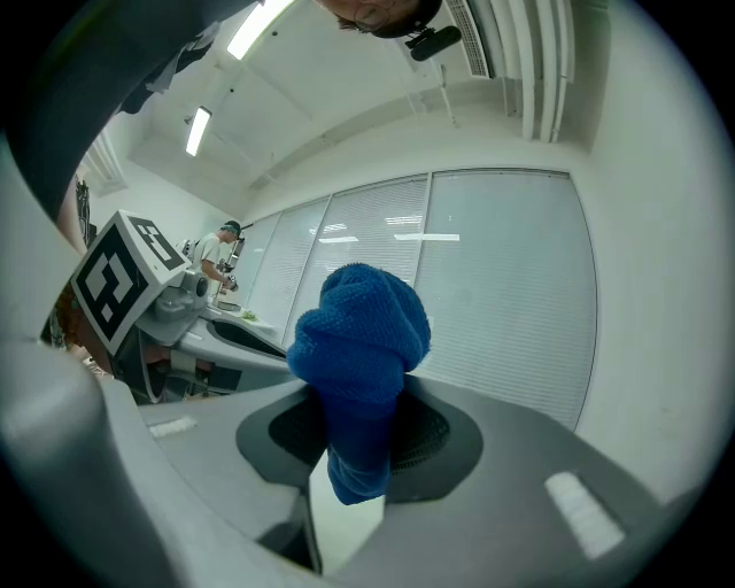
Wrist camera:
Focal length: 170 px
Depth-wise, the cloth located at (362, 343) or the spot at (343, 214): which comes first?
the cloth located at (362, 343)
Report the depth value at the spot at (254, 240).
~2.615 metres
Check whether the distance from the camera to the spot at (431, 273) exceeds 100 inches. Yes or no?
no
